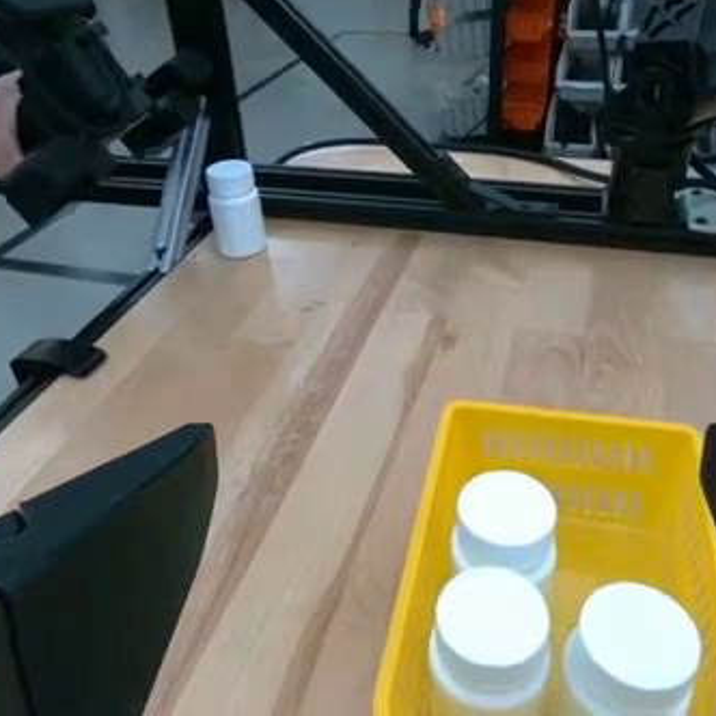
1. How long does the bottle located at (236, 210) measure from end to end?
close to 7.8cm
